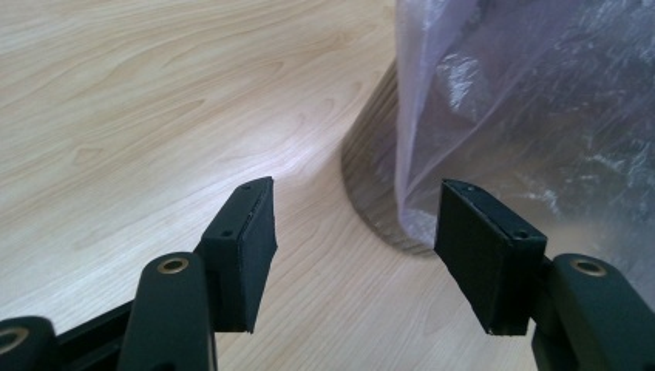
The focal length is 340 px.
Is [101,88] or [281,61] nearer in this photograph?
[101,88]

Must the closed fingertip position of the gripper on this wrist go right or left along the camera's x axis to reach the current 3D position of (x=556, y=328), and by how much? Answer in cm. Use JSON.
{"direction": "right", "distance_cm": 3.5}

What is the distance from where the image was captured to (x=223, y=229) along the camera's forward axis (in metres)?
0.075

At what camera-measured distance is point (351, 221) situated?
305 mm

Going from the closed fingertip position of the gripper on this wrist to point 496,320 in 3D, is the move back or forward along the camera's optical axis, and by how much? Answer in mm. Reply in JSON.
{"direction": "back", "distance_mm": 39}

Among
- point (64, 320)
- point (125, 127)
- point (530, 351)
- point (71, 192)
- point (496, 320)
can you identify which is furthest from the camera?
point (530, 351)

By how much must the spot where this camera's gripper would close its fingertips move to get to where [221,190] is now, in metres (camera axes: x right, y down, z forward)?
(-0.096, -0.003, 0.160)

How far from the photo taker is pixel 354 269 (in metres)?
0.287

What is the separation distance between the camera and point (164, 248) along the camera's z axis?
240 millimetres

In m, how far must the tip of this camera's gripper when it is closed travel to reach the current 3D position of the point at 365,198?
0.189

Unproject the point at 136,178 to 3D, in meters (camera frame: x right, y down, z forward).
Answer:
(-0.145, -0.006, 0.253)

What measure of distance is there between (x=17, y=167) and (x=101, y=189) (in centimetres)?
5.2

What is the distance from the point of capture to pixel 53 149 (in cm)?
24.1

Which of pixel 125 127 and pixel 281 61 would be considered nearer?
pixel 125 127

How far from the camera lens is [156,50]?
306 mm

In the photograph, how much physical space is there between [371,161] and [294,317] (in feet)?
0.458

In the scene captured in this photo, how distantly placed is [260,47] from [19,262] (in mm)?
271

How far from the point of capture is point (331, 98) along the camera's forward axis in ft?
1.178

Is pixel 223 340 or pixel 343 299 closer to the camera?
pixel 223 340

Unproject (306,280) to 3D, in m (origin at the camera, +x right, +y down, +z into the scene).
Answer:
(-0.017, 0.076, 0.268)

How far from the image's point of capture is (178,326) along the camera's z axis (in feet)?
0.176

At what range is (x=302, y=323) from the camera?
25.3 centimetres

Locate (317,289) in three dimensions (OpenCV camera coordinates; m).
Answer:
(-0.008, 0.083, 0.268)

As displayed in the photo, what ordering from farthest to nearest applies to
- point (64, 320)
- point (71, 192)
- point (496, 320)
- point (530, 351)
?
point (530, 351), point (71, 192), point (64, 320), point (496, 320)

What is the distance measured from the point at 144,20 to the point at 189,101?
9.7 cm

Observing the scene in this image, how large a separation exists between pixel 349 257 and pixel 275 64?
0.211 metres

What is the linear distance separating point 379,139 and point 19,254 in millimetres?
257
